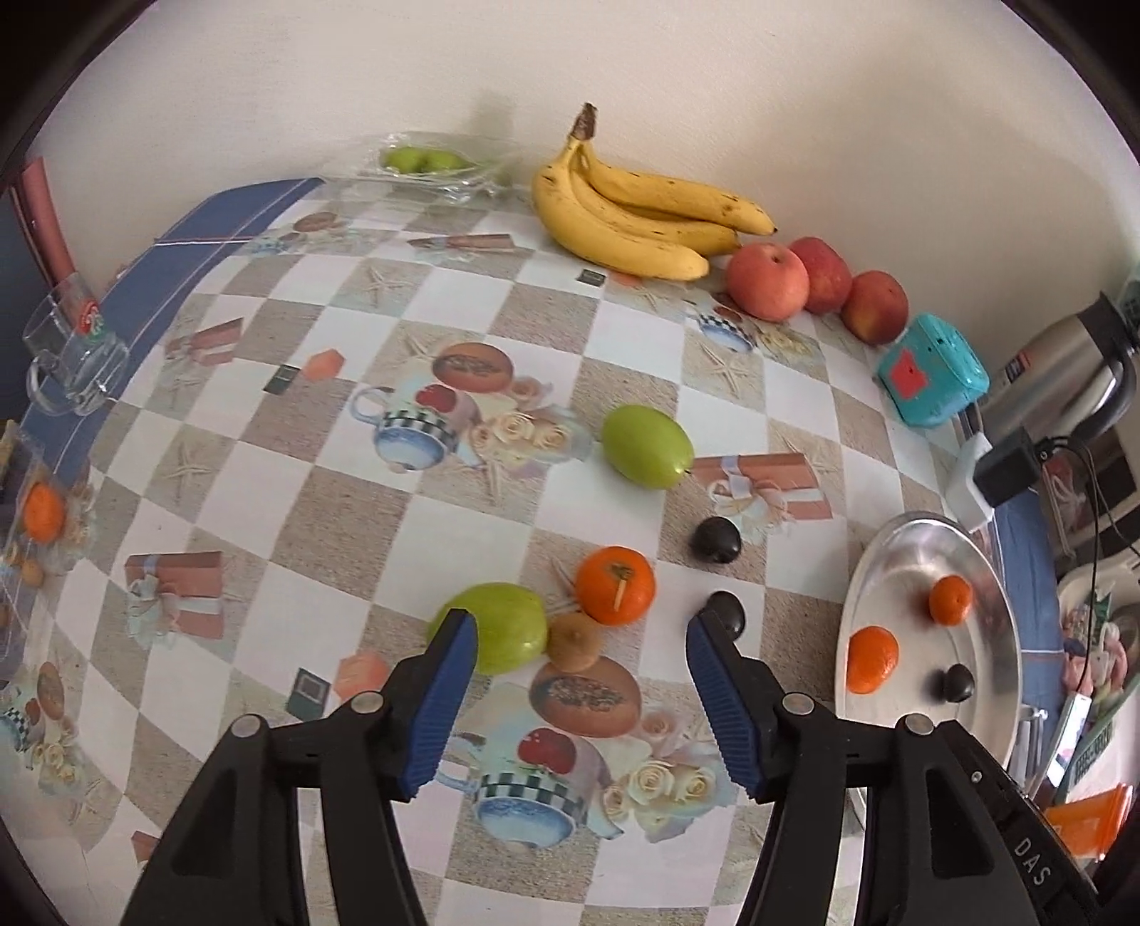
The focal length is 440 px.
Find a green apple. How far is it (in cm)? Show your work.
Location: (499, 635)
Edge pixels: (454, 596), (539, 656)
Apparent span = √((539 − 454)² + (656 − 596)²) = 104 px
True span ≈ 4.3 cm
Distance from the camera = focal length × true span ÷ apparent span = 440 × 4.3 ÷ 104 = 18.2 cm
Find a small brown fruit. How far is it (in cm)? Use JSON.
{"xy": [574, 642], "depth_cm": 17.9}
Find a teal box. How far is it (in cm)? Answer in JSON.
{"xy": [930, 371], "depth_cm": 27.1}
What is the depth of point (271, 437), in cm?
21.8
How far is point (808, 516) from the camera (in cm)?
25.1
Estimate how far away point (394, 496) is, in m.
0.217
